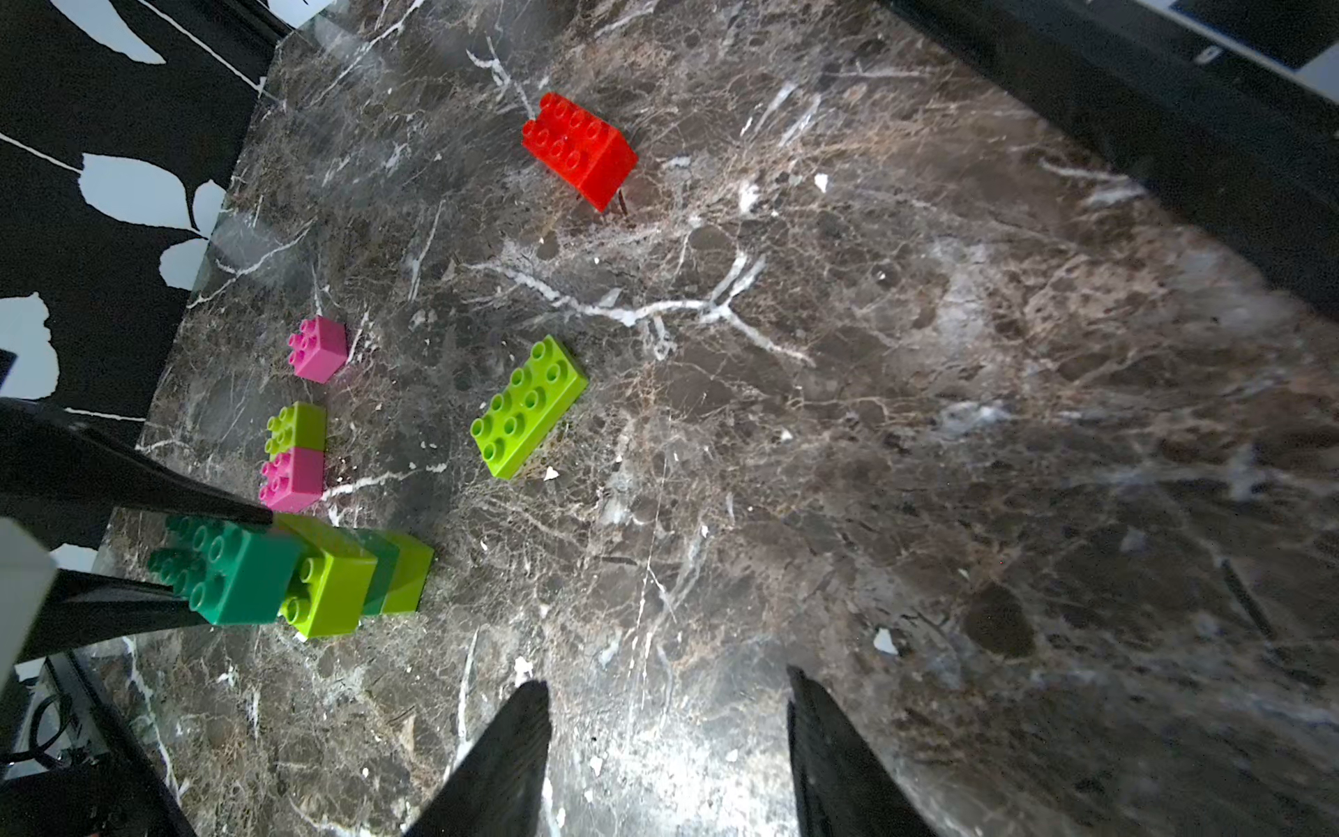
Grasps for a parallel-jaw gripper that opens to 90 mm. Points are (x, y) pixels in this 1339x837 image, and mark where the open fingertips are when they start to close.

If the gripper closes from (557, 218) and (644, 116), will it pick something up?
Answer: Yes

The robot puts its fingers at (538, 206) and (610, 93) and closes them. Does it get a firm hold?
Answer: Yes

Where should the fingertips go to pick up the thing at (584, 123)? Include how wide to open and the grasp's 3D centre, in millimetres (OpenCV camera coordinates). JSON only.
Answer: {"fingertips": [[550, 199], [611, 110]], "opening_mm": 54, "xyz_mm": [-45, -140, 255]}

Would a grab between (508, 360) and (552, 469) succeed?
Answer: Yes

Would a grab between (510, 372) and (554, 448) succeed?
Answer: Yes

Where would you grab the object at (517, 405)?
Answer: [[510, 367], [554, 454]]

